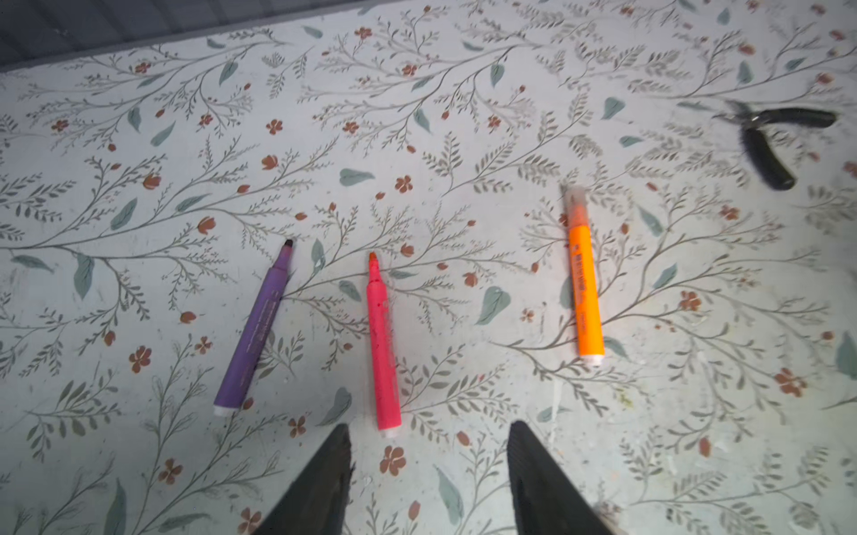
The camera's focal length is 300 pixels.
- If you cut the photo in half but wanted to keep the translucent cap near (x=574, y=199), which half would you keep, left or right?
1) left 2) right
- 2
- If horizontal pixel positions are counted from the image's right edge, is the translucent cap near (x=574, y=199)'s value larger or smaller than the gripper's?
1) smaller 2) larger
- 1
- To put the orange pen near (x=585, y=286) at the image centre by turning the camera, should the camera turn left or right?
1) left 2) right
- 2
